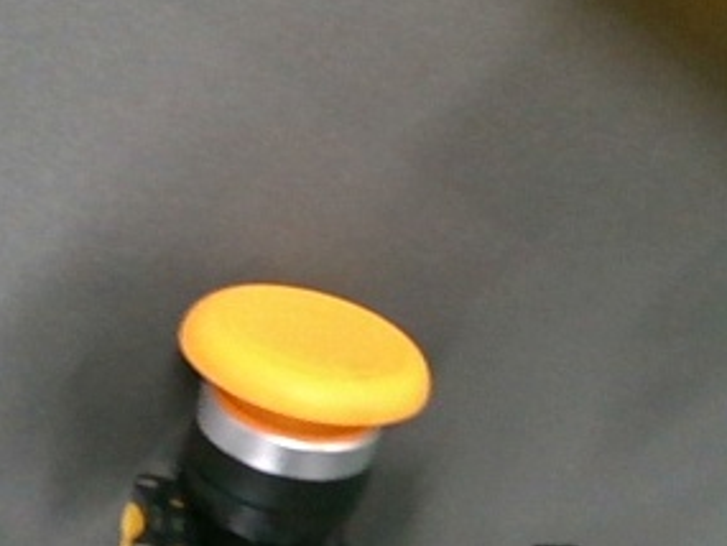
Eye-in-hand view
Which is closer: the point at 562,396, the point at 353,350?
=> The point at 353,350
Which is closer: the point at 146,182, the point at 605,366?
=> The point at 146,182
What's the depth of the point at 661,317 in this frame? Roughly is fine.
=> 187 mm
What's the spatial distance between the point at 562,396 and the point at 447,394? Roughly is fine.
=> 22 mm
